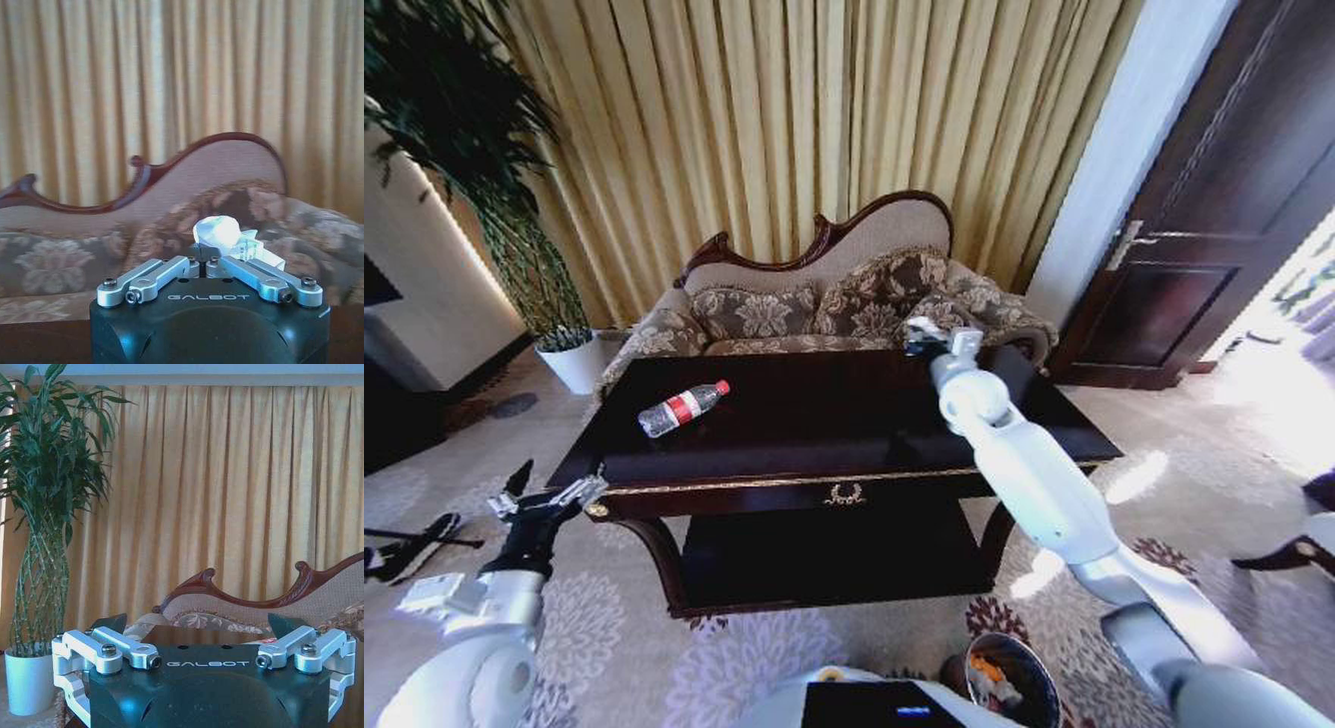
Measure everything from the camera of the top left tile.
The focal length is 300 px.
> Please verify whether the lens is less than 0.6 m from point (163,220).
no
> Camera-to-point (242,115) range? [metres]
about 2.07 m
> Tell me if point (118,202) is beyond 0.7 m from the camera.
yes
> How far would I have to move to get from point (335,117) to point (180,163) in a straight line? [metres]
about 1.28 m
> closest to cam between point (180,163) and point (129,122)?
point (180,163)
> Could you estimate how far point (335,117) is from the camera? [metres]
about 2.09 m
